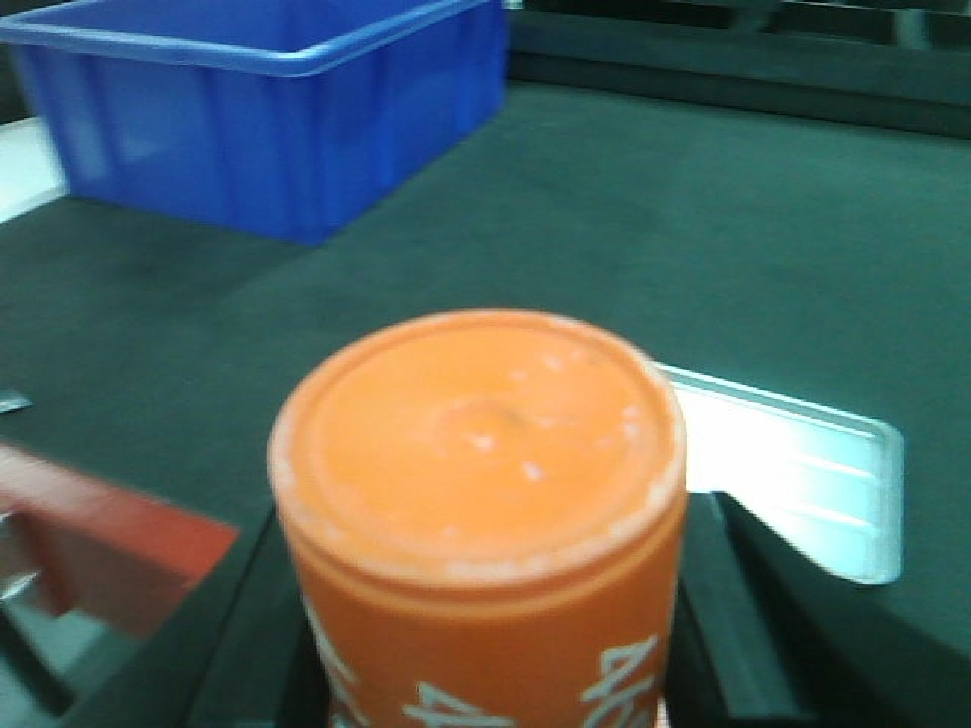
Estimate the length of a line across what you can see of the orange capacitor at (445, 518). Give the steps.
Actual size ≈ 4.0 cm
Endpoints: (279, 518), (685, 518)
Size in pixels = 685 − 279 = 406 px
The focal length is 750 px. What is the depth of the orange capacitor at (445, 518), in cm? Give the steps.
Depth = focal length × actual size / size in pixels = 750 × 4.0 / 406 = 7.4 cm
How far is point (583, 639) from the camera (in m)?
0.073
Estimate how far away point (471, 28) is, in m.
0.844
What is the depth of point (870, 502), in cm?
42.9
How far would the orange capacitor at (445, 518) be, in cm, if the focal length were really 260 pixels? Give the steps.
Depth = focal length × actual size / size in pixels = 260 × 4.0 / 406 = 2.6 cm
